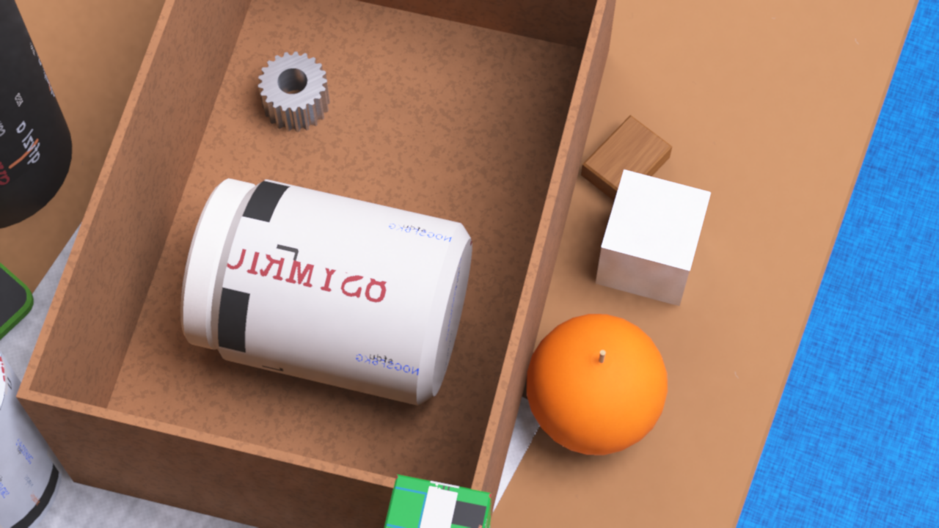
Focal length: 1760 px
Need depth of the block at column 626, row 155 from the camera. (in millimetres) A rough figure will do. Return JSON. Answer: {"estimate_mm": 912}
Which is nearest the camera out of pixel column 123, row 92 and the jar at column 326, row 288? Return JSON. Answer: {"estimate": "jar at column 326, row 288"}
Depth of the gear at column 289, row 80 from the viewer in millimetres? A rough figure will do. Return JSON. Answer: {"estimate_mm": 929}
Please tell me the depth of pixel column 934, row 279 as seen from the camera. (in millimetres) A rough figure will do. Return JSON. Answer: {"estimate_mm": 1611}
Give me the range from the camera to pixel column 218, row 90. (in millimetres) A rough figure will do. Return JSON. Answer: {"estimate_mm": 937}
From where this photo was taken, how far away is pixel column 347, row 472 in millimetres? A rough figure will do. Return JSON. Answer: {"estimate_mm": 730}
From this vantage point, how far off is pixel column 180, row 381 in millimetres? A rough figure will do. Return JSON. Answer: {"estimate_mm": 871}
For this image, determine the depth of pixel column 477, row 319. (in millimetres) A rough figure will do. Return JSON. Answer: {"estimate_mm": 885}
